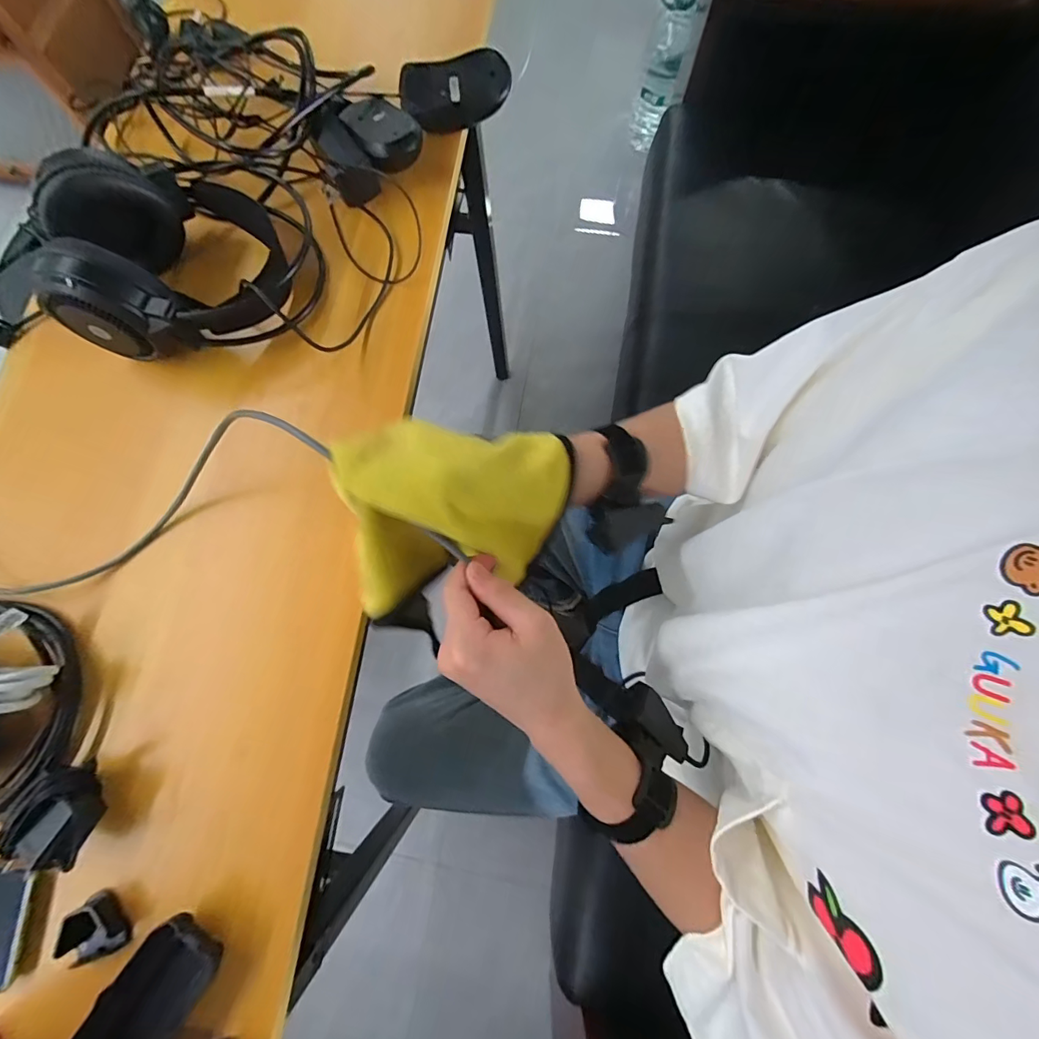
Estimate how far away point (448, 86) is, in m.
0.448
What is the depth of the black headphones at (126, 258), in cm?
39.4
